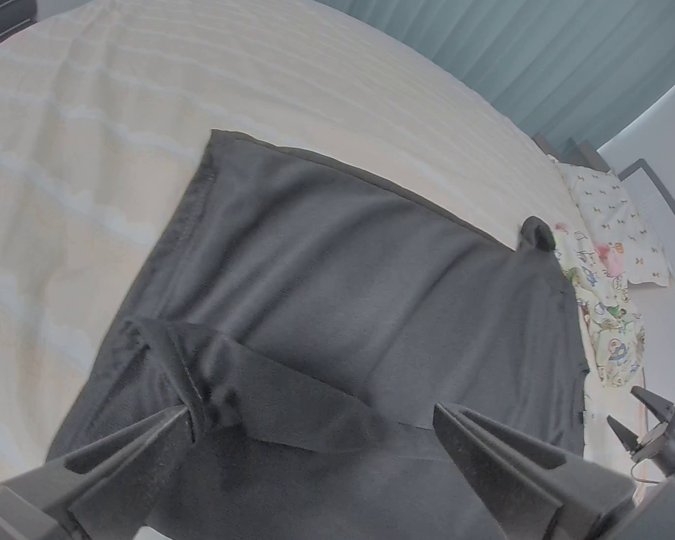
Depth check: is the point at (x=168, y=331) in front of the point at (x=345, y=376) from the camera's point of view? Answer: Yes.
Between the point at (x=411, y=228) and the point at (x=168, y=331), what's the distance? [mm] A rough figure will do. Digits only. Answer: 211
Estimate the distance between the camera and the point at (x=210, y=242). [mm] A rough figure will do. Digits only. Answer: 143
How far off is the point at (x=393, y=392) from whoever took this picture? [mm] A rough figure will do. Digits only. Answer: 158
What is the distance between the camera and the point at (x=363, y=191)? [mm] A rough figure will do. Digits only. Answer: 229
